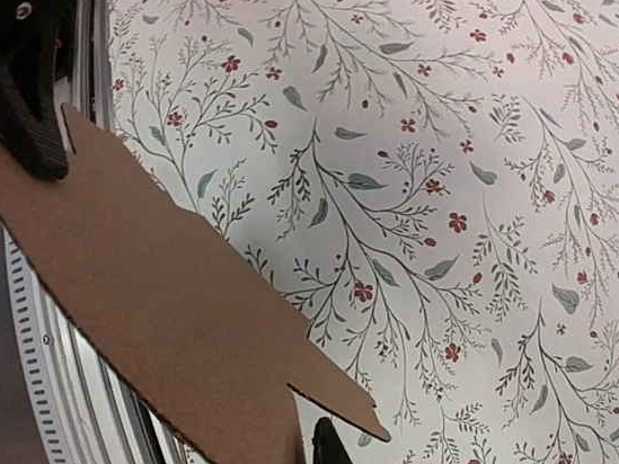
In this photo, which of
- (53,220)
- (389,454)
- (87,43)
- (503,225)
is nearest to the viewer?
(53,220)

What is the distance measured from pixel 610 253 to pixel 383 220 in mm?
221

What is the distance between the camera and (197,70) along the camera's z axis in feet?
1.15

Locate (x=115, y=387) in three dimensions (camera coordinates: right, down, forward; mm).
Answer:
(-177, 144, 303)

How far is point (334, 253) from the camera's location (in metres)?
0.30

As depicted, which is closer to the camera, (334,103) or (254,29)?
(334,103)

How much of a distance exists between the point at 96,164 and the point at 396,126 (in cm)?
26.3

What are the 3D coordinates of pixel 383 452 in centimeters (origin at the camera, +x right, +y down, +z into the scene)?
(6.1, 17.7, 27.2)

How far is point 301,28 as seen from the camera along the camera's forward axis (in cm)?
34.7

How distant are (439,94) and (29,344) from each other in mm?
476

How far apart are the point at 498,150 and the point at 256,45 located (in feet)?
0.82

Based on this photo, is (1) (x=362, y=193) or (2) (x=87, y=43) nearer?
(1) (x=362, y=193)

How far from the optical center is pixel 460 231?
29.8 cm

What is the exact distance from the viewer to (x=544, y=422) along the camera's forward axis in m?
0.26

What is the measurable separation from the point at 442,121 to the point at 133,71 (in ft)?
1.04

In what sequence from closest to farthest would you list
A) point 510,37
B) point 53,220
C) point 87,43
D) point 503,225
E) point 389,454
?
point 53,220 → point 389,454 → point 503,225 → point 510,37 → point 87,43

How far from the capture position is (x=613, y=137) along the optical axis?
29.7 cm

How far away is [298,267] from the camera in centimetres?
30.6

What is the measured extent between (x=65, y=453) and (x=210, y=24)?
1.563ft

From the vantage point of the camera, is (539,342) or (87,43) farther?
(87,43)

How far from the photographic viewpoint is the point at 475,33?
12.99 inches

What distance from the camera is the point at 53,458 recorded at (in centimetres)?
29.1

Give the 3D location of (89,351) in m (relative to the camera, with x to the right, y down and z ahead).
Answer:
(-0.207, 0.114, 0.311)
